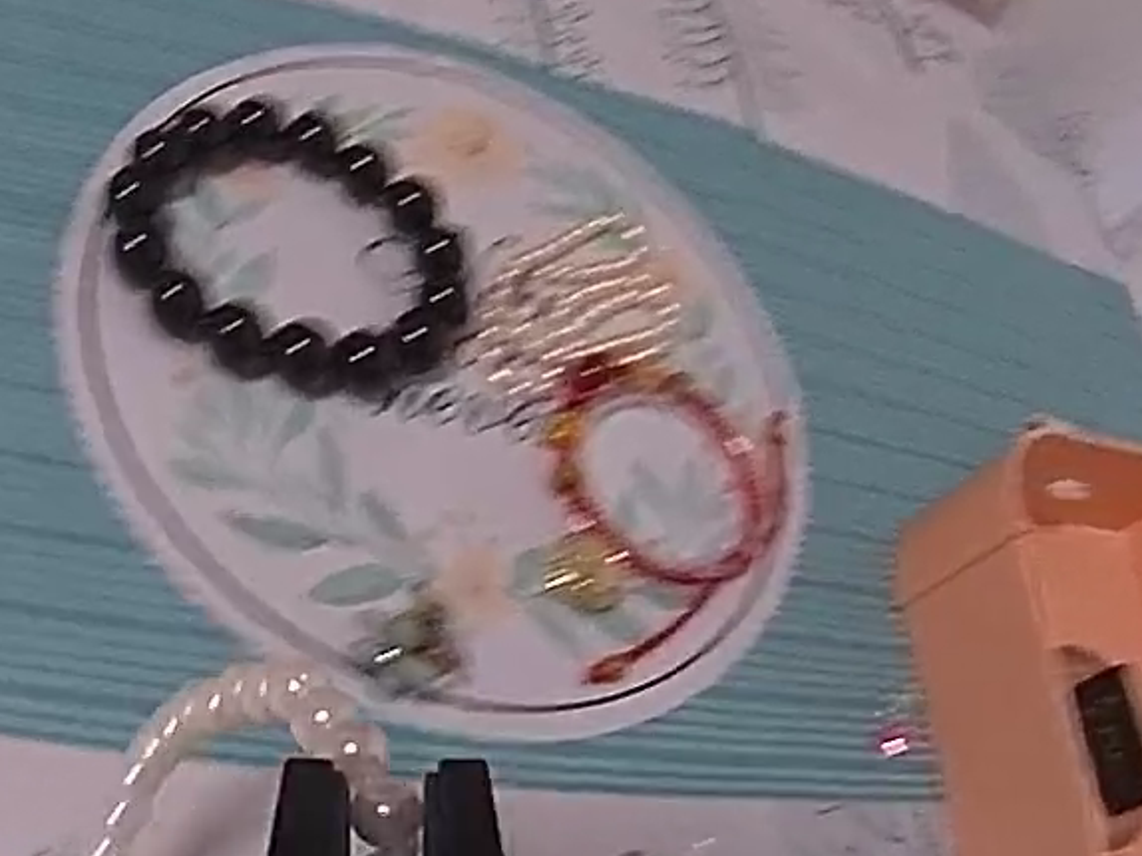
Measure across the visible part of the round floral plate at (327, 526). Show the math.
Real size: about 20.1 cm
Opposite edges: (68, 231), (796, 539)
Apparent size = sqrt((796 - 68)^2 + (539 - 231)^2) = 790 px
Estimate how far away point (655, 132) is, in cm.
37.9
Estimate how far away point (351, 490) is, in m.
0.27
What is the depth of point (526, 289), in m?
0.32
